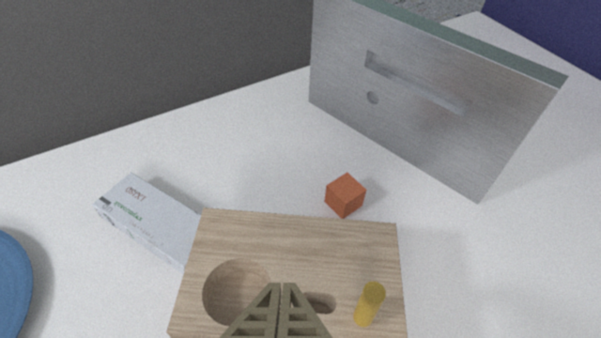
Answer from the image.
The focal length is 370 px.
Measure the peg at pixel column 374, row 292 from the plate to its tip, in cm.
3.7 cm.

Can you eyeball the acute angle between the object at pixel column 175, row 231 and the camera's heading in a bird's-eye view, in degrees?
60°.

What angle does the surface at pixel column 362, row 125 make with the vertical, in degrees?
0°.

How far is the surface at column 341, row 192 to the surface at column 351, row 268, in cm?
9.6 cm.

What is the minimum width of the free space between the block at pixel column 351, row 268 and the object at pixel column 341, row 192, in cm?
4.0 cm.

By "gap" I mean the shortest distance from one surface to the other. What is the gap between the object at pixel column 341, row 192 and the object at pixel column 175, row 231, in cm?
9.5 cm.

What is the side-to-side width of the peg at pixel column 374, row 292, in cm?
1.1 cm.

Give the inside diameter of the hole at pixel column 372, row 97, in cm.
1.4 cm.

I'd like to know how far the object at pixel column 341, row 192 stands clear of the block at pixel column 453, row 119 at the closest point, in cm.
7.0 cm.

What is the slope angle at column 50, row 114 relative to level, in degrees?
90°.

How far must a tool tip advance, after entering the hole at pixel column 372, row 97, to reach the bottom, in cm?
0.4 cm.

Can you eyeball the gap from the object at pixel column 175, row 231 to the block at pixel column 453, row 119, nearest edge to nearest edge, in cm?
18.2 cm.

